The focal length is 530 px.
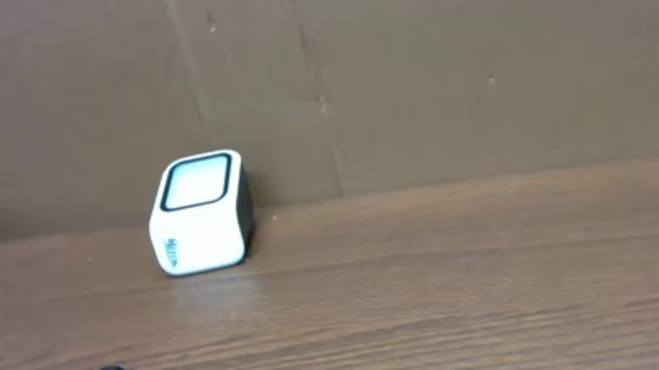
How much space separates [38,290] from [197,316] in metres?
0.24

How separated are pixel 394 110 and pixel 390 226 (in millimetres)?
139

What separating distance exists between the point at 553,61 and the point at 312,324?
37.1cm

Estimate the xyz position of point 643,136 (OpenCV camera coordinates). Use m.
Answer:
(0.351, -0.055, 0.556)

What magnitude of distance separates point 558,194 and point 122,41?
0.52m

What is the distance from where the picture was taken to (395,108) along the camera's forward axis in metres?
0.61

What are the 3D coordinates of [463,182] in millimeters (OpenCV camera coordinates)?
(159, -3, 617)

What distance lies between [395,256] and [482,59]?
23.7 centimetres

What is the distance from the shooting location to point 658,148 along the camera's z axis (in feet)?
1.83

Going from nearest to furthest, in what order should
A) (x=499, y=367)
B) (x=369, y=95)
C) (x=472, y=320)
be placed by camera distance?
1. (x=499, y=367)
2. (x=472, y=320)
3. (x=369, y=95)

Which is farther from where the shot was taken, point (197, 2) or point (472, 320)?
point (197, 2)

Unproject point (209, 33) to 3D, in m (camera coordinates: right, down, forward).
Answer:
(-0.131, -0.168, 0.619)

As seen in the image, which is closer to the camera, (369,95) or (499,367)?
(499,367)

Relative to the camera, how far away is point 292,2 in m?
0.58

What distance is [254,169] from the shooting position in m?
0.68

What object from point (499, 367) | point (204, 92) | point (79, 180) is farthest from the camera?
point (79, 180)

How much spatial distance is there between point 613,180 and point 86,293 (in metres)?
0.57

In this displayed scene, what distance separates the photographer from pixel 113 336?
19.50 inches

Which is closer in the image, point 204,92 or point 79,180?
point 204,92

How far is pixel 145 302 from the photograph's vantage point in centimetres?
53.9

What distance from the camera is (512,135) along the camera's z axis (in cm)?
58.9

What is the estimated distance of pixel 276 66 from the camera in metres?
0.62

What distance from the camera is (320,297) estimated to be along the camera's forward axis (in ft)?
1.54
